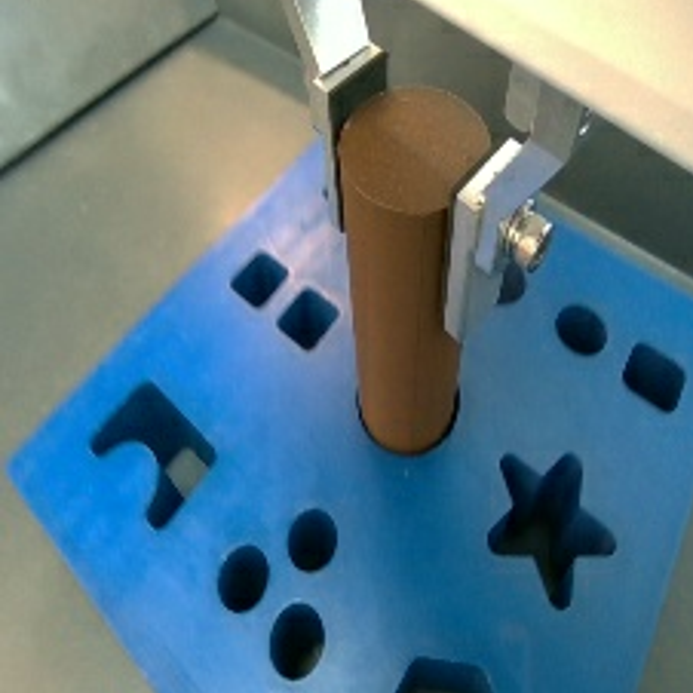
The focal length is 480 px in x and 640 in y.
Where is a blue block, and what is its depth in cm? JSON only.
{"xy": [519, 565], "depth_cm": 16.9}
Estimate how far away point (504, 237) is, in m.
0.110
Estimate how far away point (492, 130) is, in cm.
32.7
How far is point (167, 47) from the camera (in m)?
0.431
